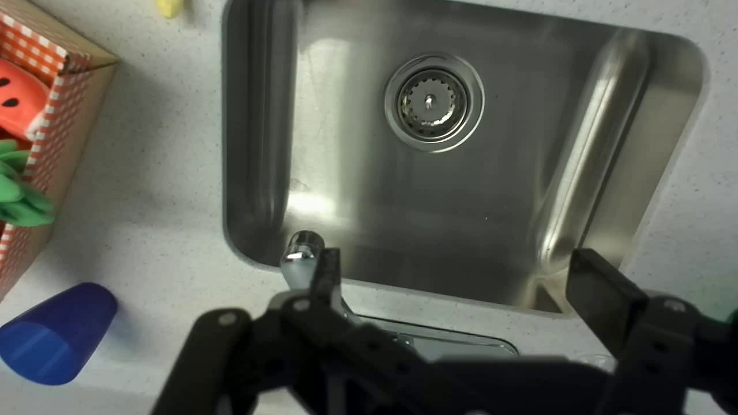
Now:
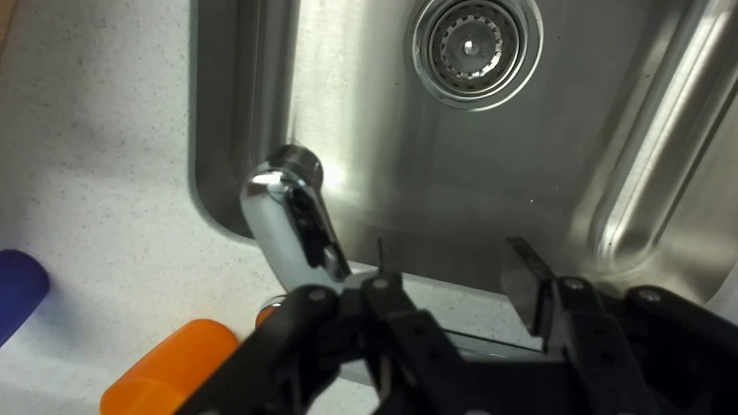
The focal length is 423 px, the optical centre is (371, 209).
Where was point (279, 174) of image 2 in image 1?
[300, 253]
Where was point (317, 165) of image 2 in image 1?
[319, 242]
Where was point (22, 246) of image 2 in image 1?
[97, 279]
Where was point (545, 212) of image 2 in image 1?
[496, 227]
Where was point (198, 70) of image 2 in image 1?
[227, 151]
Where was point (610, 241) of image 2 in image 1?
[547, 247]
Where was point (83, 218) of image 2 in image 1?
[144, 257]
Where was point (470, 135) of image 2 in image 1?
[434, 170]
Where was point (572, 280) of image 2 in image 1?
on the gripper
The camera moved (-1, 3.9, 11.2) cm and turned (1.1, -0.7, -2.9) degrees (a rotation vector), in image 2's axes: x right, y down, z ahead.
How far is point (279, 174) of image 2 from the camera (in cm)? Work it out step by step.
Same point in image 1: (300, 253)
Lens distortion: small
Without the rotation = (300, 253) rotated by (-1.1, 0.7, 2.9) degrees = (303, 258)
Disparity in y = 258 − 174 = 84 px
Pixels from centre = 258 − 209 = 49 px
Depth = (focal length × move down − pixels from centre × move ahead) ÷ disparity = (423 × 3.9 − 49 × 11.2) ÷ 84 = (1649.7 − 548.8) ÷ 84 = 1100.9 ÷ 84 = 13.1 cm
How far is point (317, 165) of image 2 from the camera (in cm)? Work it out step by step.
Same point in image 1: (319, 242)
Lens distortion: small
Without the rotation = (319, 242) rotated by (-1.1, 0.7, 2.9) degrees = (322, 248)
Disparity in y = 248 − 165 = 83 px
Pixels from centre = 248 − 209 = 39 px
Depth = (focal length × move down − pixels from centre × move ahead) ÷ disparity = (423 × 3.9 − 39 × 11.2) ÷ 83 = (1649.7 − 436.8) ÷ 83 = 1212.9 ÷ 83 = 14.6 cm
